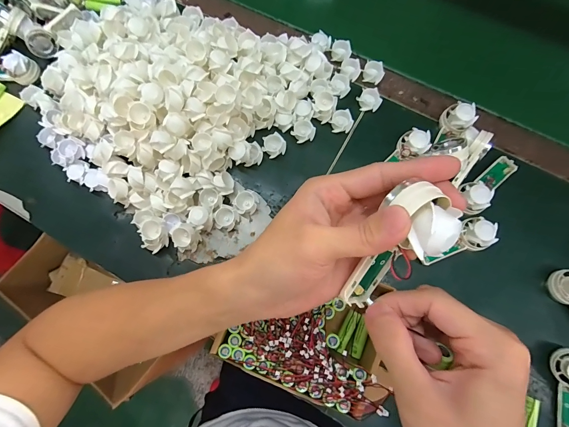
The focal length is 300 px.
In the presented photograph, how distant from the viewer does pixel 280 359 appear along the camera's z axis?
12.24 inches

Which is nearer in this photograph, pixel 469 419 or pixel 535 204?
pixel 469 419

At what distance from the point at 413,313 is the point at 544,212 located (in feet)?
1.07

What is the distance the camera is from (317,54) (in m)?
0.41

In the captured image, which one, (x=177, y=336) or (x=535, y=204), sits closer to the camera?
(x=177, y=336)

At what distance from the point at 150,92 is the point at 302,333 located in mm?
320

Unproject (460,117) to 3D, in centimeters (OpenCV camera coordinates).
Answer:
(22.4, -12.3, 38.9)

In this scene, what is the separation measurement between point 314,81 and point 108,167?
0.959ft

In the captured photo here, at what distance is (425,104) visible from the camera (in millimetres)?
424

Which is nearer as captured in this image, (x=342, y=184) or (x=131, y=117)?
(x=342, y=184)

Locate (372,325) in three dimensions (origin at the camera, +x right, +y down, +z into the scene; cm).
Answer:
(5.5, 6.9, 18.9)

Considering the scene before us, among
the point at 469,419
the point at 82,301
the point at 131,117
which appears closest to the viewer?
the point at 469,419

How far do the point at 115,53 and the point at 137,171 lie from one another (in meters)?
0.14

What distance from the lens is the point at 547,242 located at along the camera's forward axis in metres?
0.37

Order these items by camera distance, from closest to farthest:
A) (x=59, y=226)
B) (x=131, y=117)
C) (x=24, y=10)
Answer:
(x=131, y=117) < (x=59, y=226) < (x=24, y=10)

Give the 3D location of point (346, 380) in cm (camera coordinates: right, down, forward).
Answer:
(6.1, 16.5, 30.2)

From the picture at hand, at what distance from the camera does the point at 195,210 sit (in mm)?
375

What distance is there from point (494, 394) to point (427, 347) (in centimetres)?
4.3

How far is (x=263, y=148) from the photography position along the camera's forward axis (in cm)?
41.1

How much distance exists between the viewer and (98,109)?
0.38m

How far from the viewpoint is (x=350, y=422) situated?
343mm

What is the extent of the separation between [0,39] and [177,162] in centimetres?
35.1

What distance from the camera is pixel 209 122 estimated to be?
1.251ft
